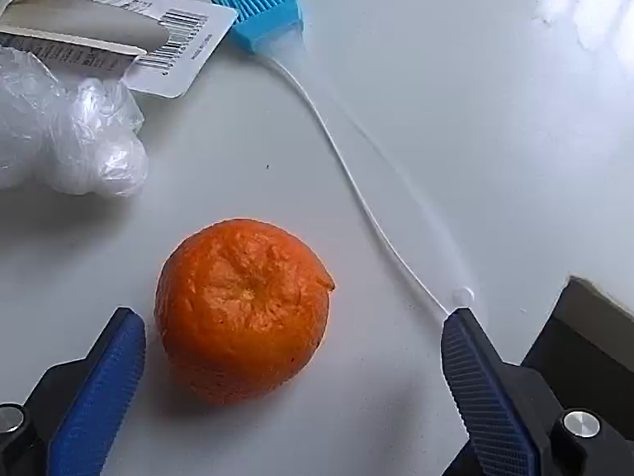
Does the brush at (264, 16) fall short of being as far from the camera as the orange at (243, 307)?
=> No
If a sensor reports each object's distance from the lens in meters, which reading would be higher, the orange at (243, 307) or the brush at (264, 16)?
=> The brush
